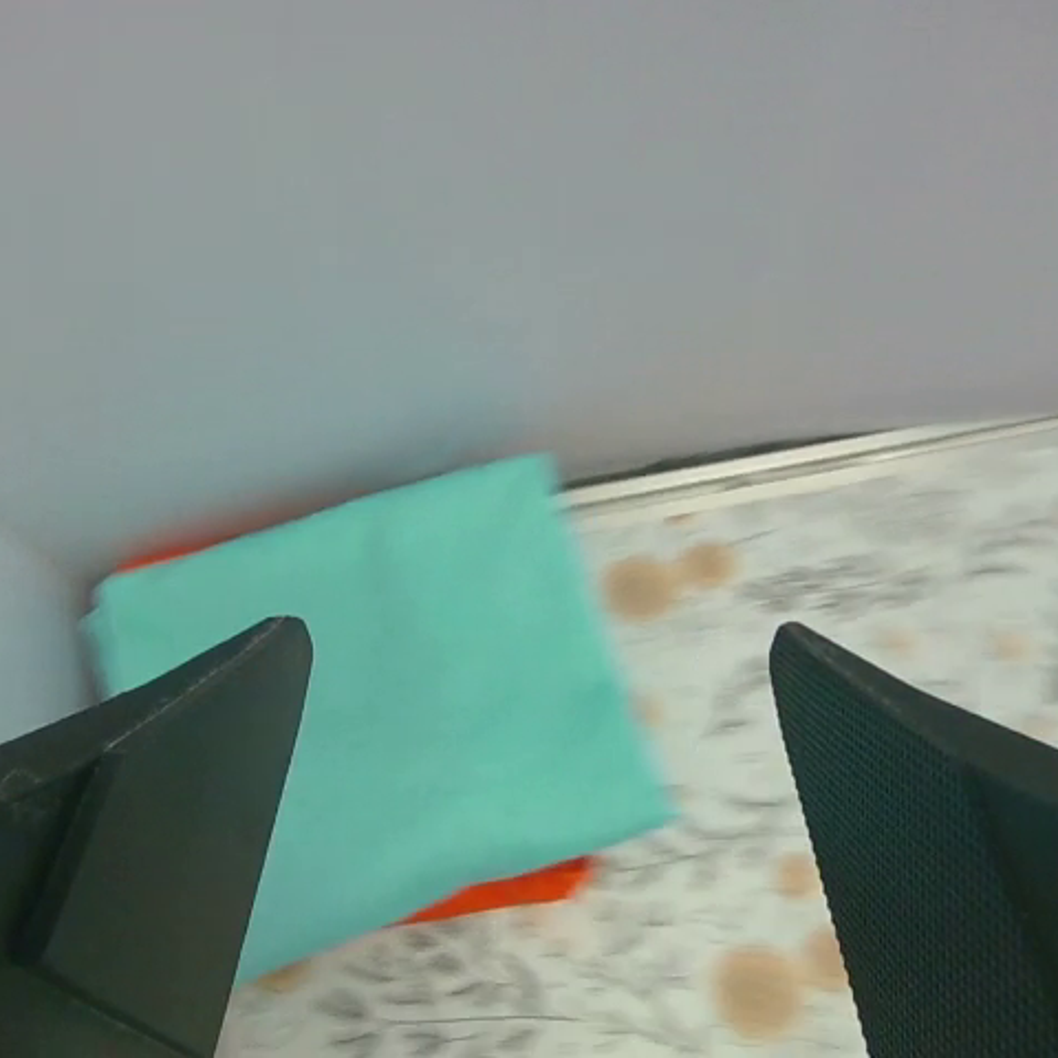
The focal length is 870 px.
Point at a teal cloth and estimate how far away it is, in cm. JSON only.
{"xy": [472, 750], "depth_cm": 42.2}
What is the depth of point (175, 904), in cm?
9.8
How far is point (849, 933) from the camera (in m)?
0.110
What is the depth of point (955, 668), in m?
0.444
